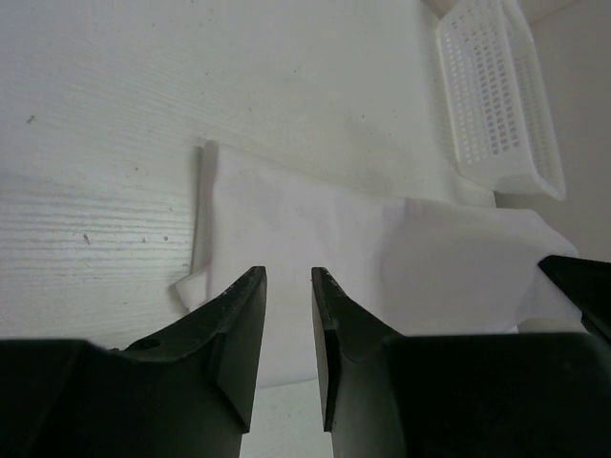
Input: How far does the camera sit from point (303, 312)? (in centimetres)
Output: 29.1
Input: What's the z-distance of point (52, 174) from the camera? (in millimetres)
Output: 187
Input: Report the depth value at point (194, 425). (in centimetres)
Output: 6.2
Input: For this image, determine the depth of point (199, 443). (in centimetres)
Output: 6.8
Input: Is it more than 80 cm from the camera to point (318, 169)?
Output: no
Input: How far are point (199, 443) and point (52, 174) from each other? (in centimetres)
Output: 17.4
